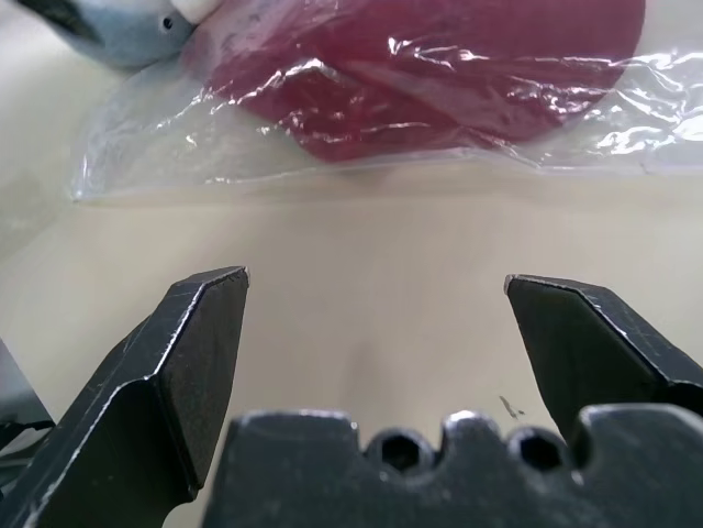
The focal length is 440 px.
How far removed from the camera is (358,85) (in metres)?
0.165

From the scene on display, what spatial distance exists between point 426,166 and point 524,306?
0.329ft

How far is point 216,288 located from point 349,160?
4.71 inches

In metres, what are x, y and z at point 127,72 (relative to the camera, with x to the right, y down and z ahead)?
(-0.109, -0.096, 0.215)

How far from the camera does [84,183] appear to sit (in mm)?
203

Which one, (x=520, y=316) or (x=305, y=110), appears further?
(x=305, y=110)

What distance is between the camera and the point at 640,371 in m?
0.061

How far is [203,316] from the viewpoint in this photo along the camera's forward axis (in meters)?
0.072

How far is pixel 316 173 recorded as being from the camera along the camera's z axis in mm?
190

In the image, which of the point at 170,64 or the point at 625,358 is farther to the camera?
the point at 170,64

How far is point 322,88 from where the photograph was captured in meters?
0.170

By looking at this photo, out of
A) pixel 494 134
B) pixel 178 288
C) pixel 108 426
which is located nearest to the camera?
pixel 108 426

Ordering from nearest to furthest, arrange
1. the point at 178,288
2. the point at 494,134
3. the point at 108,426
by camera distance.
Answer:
1. the point at 108,426
2. the point at 178,288
3. the point at 494,134

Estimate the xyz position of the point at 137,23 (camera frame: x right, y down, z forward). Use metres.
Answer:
(-0.096, -0.110, 0.198)

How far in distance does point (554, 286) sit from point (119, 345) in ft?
0.248

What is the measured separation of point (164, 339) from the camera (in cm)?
6.2

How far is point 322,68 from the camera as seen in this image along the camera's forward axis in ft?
0.542

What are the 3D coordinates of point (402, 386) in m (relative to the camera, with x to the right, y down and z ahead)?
(0.019, 0.041, 0.144)

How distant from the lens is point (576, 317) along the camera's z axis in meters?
0.075

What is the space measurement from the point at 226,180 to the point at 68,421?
15.4cm

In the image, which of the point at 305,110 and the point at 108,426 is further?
the point at 305,110
